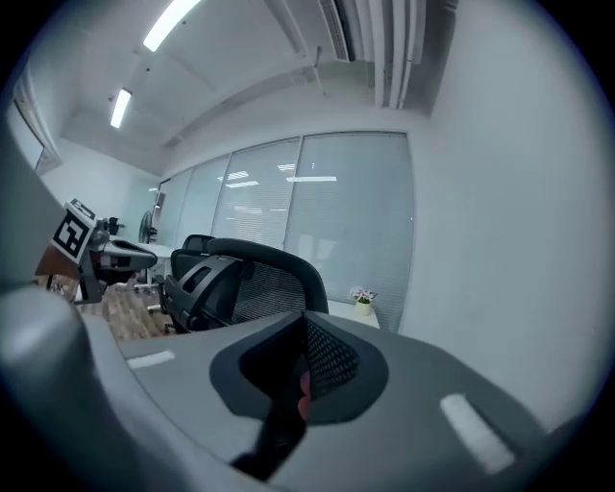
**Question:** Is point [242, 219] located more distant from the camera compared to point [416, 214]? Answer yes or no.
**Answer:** Yes

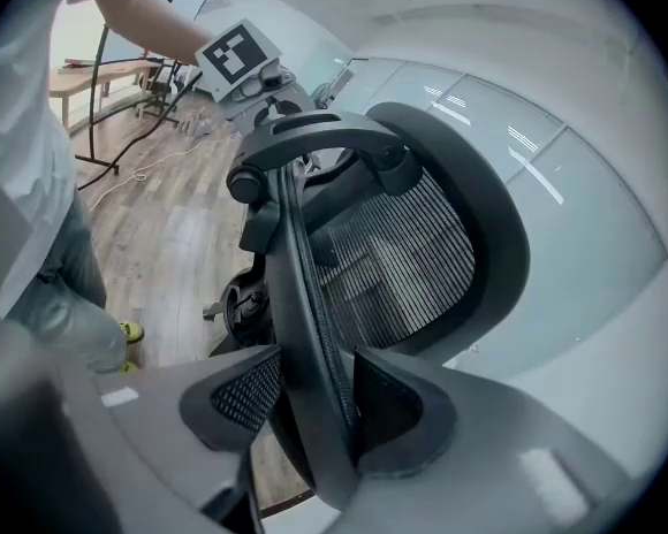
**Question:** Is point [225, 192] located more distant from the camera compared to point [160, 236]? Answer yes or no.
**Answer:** Yes

